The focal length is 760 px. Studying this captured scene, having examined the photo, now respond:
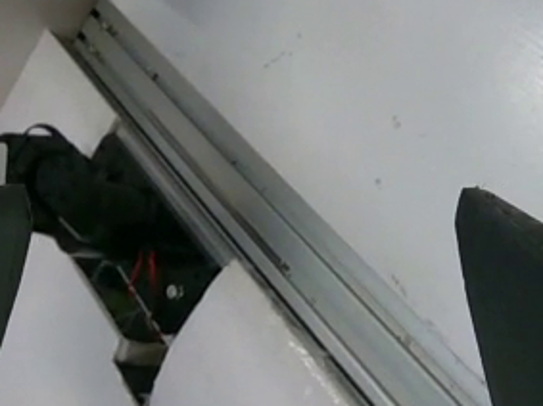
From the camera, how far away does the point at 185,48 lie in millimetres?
647

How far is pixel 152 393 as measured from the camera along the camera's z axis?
0.598m

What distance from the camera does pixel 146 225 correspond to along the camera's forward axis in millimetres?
599

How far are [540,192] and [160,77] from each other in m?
0.368

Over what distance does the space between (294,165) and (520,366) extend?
0.428 m

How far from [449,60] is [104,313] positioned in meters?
0.364

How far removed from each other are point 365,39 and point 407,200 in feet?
0.394

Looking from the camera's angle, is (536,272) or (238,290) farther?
(238,290)

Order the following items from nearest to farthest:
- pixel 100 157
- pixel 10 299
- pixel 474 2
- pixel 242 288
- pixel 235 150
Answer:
pixel 10 299 → pixel 474 2 → pixel 242 288 → pixel 235 150 → pixel 100 157

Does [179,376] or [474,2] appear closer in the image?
[474,2]

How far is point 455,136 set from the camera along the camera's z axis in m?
0.455

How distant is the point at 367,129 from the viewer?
0.500 meters

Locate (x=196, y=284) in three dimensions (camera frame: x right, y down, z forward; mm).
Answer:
(-56, 59, 574)

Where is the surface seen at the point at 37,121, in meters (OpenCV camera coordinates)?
(-0.243, -0.085, 0.777)

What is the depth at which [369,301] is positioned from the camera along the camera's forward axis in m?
0.483

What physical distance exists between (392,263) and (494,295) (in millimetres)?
348

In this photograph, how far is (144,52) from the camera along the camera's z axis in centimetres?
69.1

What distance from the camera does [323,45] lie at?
0.539 meters

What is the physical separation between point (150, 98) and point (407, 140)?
11.08 inches

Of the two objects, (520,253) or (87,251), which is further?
(87,251)

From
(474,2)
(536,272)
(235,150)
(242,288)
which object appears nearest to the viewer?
(536,272)

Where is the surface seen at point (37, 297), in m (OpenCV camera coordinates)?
(-0.221, 0.088, 0.725)

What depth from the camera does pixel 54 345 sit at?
69.4 centimetres
